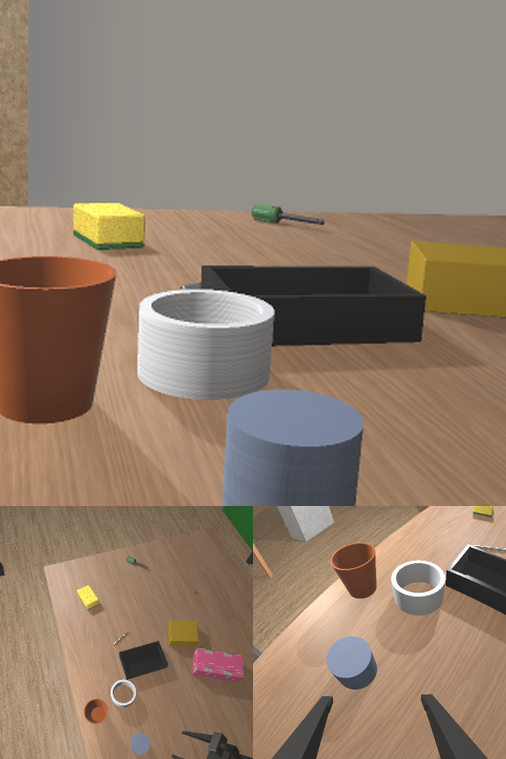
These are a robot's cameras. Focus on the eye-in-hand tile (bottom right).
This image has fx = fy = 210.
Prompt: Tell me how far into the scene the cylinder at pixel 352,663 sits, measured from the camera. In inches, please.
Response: 10.9 inches

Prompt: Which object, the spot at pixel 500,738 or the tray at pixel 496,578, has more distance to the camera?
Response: the tray at pixel 496,578

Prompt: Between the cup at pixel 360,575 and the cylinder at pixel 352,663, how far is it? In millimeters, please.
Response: 152 millimeters

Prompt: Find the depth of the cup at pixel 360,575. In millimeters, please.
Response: 348 millimeters

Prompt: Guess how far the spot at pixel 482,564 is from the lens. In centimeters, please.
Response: 39.9 centimeters

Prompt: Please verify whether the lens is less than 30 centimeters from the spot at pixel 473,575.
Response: no

